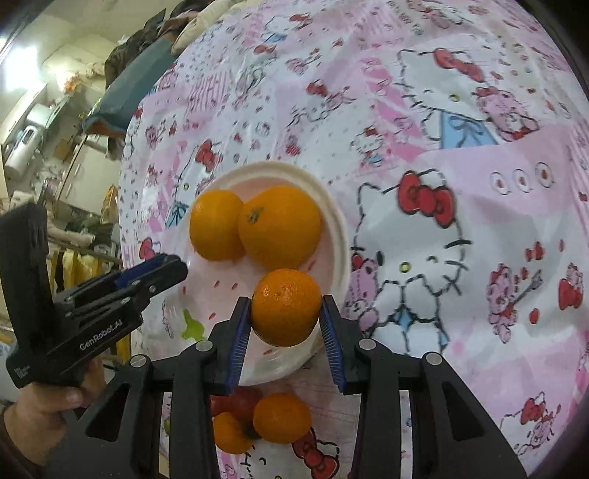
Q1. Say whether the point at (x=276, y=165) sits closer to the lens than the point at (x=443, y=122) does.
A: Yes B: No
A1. B: No

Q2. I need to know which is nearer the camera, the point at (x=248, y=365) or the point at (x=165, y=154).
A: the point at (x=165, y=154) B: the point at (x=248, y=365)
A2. B: the point at (x=248, y=365)

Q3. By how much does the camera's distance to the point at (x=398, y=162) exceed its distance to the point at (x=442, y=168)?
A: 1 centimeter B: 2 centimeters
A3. B: 2 centimeters

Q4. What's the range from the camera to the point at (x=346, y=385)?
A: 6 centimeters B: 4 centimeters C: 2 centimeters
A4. A: 6 centimeters

